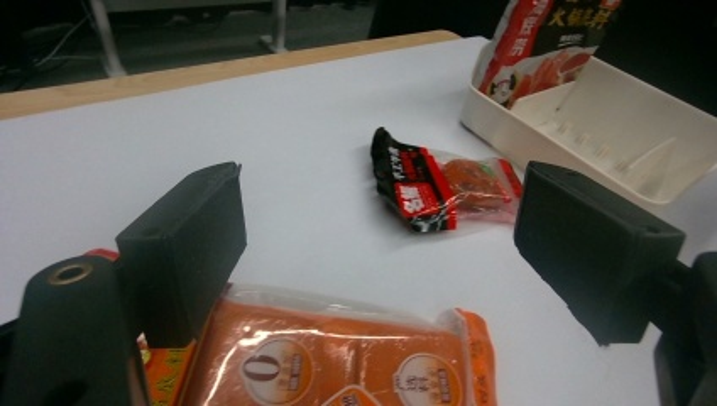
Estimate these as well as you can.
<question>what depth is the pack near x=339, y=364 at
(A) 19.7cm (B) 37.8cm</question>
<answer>A</answer>
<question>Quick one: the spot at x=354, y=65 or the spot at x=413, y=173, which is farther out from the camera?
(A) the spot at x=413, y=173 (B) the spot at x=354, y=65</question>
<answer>B</answer>
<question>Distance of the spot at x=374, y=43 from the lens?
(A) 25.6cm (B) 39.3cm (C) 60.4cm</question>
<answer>C</answer>
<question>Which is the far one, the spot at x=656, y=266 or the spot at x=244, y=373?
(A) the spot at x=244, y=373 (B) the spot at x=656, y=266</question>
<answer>A</answer>
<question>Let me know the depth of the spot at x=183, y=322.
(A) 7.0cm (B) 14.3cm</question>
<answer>A</answer>
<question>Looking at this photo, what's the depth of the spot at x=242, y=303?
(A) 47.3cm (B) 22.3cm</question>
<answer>B</answer>
